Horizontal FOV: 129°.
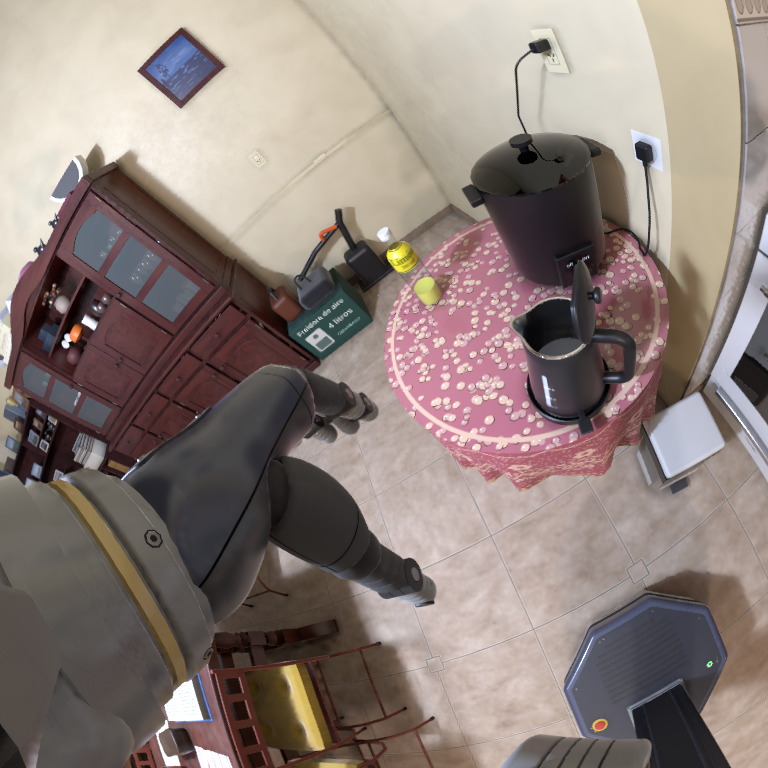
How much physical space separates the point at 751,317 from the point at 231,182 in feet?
8.14

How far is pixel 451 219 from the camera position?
7.425 ft

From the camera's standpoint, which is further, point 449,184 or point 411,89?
point 449,184

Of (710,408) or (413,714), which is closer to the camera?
(710,408)

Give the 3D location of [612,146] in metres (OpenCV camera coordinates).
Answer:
(0.518, -0.539, 0.513)

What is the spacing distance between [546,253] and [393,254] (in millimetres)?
374

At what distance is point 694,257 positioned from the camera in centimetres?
49.6

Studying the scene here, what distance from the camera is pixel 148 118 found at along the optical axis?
1.19 metres

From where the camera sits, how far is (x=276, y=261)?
2.20 meters

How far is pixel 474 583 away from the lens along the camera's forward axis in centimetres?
115.0

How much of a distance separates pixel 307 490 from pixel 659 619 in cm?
112.2

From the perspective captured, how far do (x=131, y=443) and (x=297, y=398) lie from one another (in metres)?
2.97

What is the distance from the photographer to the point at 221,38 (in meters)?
1.01

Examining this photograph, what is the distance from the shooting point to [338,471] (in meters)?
1.79

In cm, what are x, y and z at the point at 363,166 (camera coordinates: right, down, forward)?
(-13.3, -140.8, 188.8)

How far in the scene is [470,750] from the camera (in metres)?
0.75

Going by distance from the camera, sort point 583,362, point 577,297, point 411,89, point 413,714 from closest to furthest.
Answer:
point 577,297
point 583,362
point 413,714
point 411,89

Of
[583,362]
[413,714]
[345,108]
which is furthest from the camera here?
[345,108]

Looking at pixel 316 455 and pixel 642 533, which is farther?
pixel 316 455

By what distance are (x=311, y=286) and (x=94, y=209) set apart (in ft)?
4.54

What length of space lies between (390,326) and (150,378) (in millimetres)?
1917

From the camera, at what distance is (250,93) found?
4.367 ft

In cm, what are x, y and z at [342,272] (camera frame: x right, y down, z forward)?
(-31.0, -83.2, 243.1)
